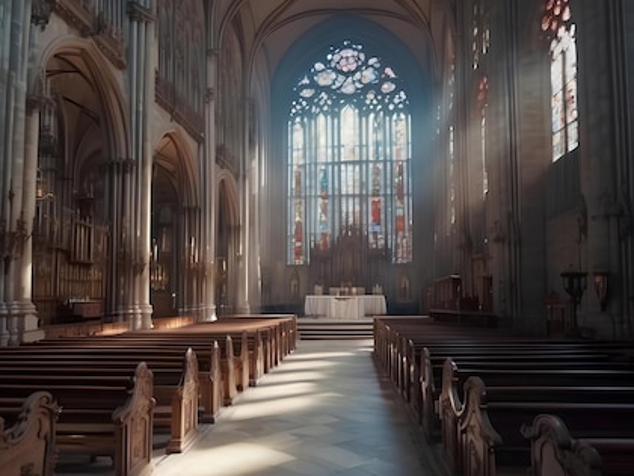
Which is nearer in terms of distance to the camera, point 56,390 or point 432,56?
point 56,390

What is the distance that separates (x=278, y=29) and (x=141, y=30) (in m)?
16.8

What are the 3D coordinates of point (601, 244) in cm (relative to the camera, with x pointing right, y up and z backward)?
(478, -10, -985)

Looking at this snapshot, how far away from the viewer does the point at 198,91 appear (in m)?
22.3

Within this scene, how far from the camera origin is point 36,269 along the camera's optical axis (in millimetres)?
13327

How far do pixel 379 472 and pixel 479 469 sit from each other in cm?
157

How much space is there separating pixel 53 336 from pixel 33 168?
3.62 metres

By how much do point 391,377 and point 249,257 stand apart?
19.0m

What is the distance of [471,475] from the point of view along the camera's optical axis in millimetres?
3815

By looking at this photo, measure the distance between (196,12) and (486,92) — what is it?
11.7m

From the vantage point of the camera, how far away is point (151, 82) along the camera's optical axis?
16.3 m

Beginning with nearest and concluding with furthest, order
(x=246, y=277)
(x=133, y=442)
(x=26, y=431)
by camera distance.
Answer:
(x=26, y=431) < (x=133, y=442) < (x=246, y=277)

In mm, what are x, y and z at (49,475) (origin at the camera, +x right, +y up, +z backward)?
(-1597, -1412, -3438)

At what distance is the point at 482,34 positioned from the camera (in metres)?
18.7

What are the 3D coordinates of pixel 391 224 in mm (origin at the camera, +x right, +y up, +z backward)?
(4162, 760, -32541)

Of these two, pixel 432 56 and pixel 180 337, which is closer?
pixel 180 337

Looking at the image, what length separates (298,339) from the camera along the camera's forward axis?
803 inches

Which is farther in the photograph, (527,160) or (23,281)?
(527,160)

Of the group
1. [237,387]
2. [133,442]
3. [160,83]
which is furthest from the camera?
[160,83]

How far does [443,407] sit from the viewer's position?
500cm

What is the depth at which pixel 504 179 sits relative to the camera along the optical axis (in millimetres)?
15200

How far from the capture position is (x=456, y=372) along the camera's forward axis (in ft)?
16.2

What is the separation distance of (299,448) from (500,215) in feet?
35.9
